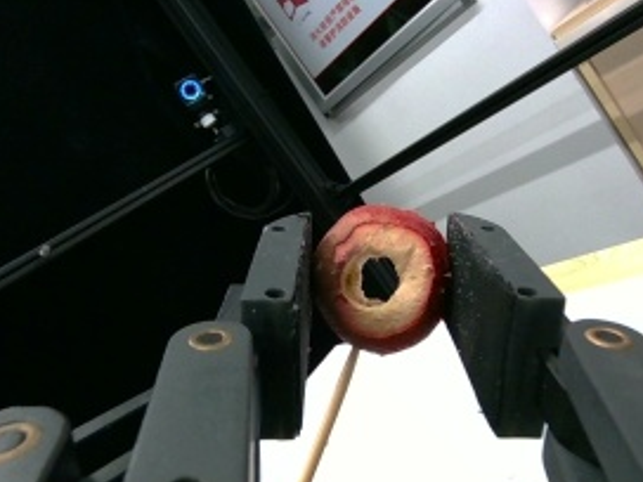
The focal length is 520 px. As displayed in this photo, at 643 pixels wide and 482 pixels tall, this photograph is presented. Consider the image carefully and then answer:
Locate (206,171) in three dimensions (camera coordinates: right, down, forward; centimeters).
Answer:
(-34.0, -20.8, 153.6)

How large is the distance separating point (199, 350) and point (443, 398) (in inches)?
13.68

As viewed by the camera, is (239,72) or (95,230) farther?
(239,72)

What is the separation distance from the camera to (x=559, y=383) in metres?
0.07

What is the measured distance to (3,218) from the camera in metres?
1.20

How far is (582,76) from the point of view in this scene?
1.36 metres

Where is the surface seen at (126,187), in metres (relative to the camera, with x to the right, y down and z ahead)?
(-0.520, -0.143, 1.386)

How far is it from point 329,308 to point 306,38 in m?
1.75

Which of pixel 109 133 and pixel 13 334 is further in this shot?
pixel 109 133

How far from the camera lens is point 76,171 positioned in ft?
4.33

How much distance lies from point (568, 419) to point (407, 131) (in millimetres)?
1678

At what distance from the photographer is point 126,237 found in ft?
4.45

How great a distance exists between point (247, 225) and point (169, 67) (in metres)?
0.53

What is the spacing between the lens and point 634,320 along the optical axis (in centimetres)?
31.1

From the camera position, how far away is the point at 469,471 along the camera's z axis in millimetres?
296

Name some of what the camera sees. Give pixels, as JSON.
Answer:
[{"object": "fruit ring", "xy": [381, 277]}]

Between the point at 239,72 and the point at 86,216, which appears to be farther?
the point at 239,72

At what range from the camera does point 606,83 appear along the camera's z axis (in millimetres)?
1362
